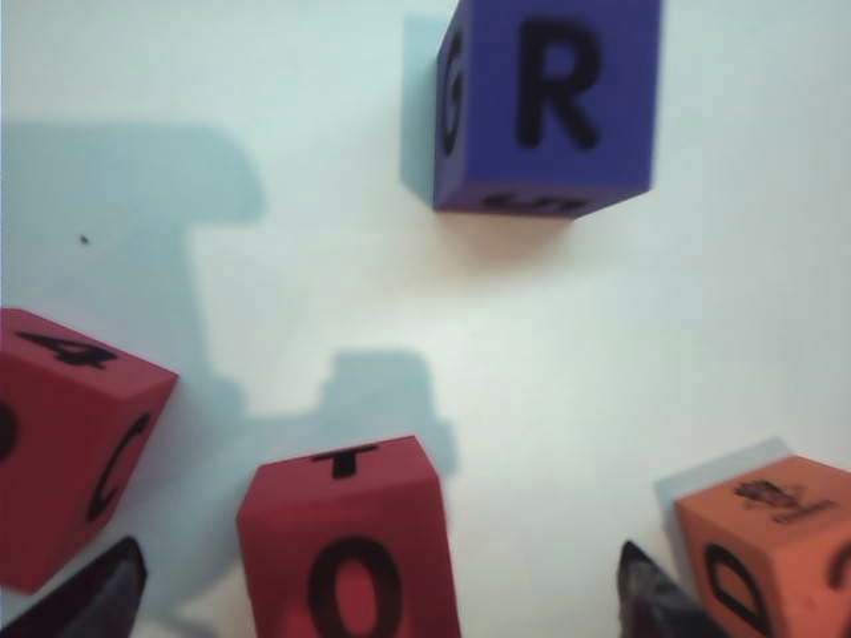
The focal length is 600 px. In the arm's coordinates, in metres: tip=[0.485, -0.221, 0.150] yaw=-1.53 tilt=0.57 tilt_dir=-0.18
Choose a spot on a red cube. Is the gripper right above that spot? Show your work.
Red cube: pixel (343, 544)
Where the gripper would land: (366, 480)
Gap right in the picture ~ -0.006 m
Gap up in the picture ~ -0.015 m
Picture right, in the arm's axes = (cos(yaw), sin(yaw)) = (cos(-1.53), sin(-1.53)) = (0.041, -0.999)
Picture up, in the arm's axes = (-sin(yaw), cos(yaw)) = (0.999, 0.041)
Move = gap right * picture right + gap up * picture up = -0.006 * (0.041, -0.999) + (-0.015) * (0.999, 0.041) = (-0.015, 0.005) m
New position = tip + move = (0.485, -0.221) + (-0.015, 0.005) = (0.470, -0.216) m
Distance to move = sqrt((-0.015)**2 + 0.005**2) = 0.016 m
Lined up (within 0.02 m)? 0.016 < 0.02, so yes
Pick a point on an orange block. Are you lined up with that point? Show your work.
Orange block: pixel (766, 532)
Where the gripper would land: (366, 480)
Gap right in the picture ~ 0.119 m
Gap up in the picture ~ -0.018 m
Picture right, in the arm's axes = (cos(yaw), sin(yaw)) = (cos(-1.53), sin(-1.53)) = (0.041, -0.999)
Picture up, in the arm's axes = (-sin(yaw), cos(yaw)) = (0.999, 0.041)
Move = gap right * picture right + gap up * picture up = 0.119 * (0.041, -0.999) + (-0.018) * (0.999, 0.041) = (-0.013, -0.120) m
New position = tip + move = (0.485, -0.221) + (-0.013, -0.120) = (0.472, -0.341) m
Distance to move = sqrt((-0.013)**2 + (-0.120)**2) = 0.121 m
Lined up (within 0.02 m)? 0.121 >= 0.02, so no
